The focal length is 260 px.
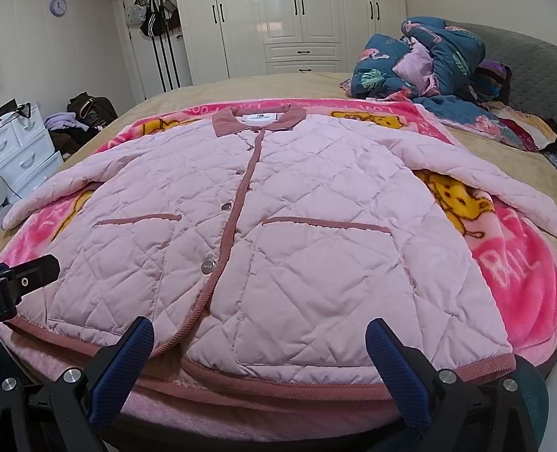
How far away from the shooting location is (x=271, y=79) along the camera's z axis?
4.643 feet

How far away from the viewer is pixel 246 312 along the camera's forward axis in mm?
194

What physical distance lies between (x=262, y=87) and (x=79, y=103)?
1739 millimetres

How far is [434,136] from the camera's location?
1.894 ft

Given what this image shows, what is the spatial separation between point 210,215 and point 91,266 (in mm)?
158

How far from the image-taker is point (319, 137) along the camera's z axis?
0.496 meters

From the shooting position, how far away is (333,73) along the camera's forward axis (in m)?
1.575

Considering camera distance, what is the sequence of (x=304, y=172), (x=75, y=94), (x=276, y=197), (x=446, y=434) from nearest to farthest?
(x=446, y=434), (x=276, y=197), (x=304, y=172), (x=75, y=94)

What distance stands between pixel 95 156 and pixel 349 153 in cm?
60.8

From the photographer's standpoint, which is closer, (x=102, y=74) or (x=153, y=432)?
(x=153, y=432)

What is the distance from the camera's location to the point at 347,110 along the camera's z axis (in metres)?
0.728

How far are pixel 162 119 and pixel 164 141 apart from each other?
0.827 ft

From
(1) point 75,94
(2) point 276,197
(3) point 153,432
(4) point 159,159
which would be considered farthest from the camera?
(1) point 75,94

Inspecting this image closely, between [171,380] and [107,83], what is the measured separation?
10.873ft

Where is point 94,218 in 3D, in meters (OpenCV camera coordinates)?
(-0.276, -0.017, 0.325)

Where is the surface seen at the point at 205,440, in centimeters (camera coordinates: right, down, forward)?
(-6.3, 19.2, 16.9)

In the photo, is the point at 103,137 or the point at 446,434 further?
the point at 103,137

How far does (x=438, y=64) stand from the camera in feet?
2.603

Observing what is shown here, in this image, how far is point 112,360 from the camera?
6.7cm

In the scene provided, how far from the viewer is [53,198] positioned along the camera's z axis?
0.431 m

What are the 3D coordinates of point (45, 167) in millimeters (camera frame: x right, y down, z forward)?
(-1447, -415, 1127)

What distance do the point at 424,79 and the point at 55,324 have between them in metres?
1.307

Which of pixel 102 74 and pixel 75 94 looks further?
pixel 102 74
